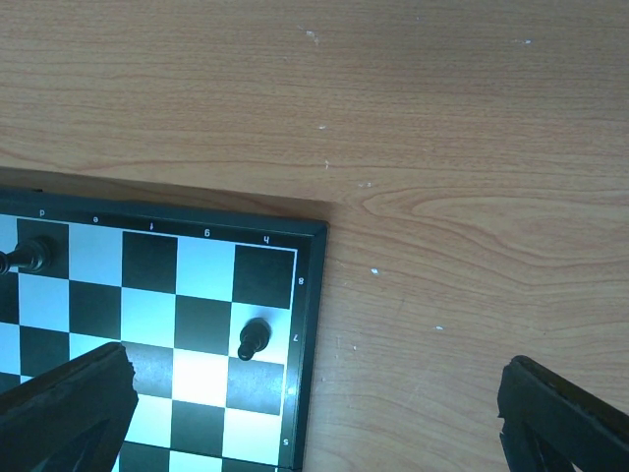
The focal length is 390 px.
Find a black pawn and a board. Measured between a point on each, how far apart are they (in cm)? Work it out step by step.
Black pawn: pixel (257, 333), depth ≈ 20.2 cm
Board: pixel (164, 280), depth ≈ 20.9 cm
Offset across the image ≈ 5.8 cm
Depth offset = 20.9 − 20.2 = 0.7 cm
Distance = √(offset across the image² + depth offset²) = √(5.8² + 0.7²) = 5.8 cm
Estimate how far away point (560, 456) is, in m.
0.078
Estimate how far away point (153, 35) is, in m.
0.206
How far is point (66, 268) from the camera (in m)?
0.214
